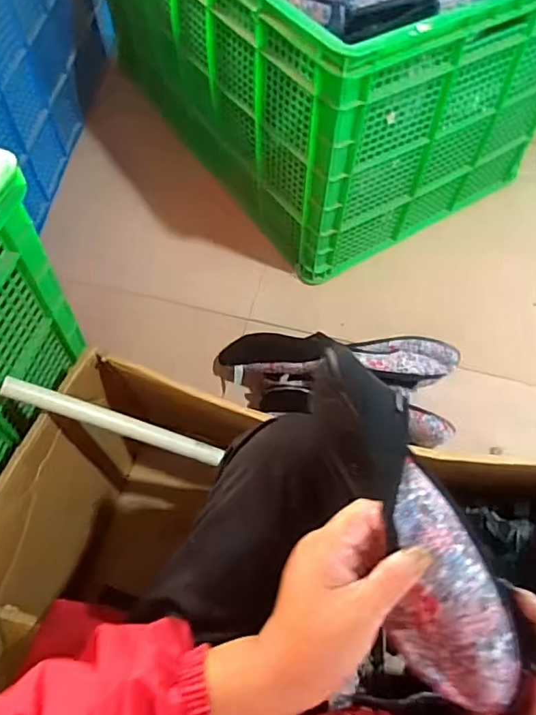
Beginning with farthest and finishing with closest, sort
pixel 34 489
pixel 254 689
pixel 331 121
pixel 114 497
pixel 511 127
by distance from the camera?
pixel 511 127
pixel 114 497
pixel 331 121
pixel 34 489
pixel 254 689

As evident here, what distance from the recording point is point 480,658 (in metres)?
0.34

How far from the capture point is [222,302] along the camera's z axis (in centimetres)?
108.5

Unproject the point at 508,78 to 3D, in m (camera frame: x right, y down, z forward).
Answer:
(0.451, -0.524, 0.959)

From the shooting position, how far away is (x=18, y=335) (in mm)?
686

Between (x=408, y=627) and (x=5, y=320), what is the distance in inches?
21.53

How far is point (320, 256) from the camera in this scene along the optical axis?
1086 millimetres

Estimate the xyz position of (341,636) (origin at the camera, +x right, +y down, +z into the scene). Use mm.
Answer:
(45, 165, 337)

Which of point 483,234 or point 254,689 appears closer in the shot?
point 254,689

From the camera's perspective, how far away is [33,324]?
714mm

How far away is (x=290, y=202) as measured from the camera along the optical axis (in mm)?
1050

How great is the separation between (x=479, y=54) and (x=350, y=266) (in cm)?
46.8

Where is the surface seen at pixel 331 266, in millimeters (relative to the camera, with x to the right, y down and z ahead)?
(135, -198, 1125)

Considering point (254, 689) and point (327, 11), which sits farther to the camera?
point (327, 11)

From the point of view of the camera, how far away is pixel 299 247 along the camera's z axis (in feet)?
3.59

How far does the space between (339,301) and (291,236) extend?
0.17 metres

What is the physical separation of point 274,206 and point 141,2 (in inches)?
22.34

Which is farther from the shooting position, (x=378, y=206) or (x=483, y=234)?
(x=483, y=234)

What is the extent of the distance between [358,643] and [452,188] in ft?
3.50

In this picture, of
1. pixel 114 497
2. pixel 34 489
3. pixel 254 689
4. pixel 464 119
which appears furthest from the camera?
pixel 464 119

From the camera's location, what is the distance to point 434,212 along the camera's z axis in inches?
47.88

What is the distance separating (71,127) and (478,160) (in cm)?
97.7

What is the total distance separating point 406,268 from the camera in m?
1.15
